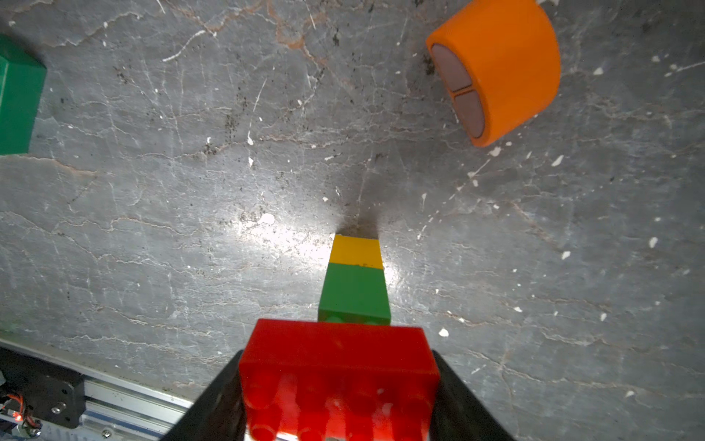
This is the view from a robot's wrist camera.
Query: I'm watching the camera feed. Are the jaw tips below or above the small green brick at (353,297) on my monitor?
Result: below
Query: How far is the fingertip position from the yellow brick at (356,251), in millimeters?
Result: 66 millimeters
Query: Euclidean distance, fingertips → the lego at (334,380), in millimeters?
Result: 18 millimeters
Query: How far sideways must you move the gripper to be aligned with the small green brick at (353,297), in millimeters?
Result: 6 millimeters to the right
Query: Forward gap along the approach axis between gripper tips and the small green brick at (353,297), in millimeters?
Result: 24 millimeters
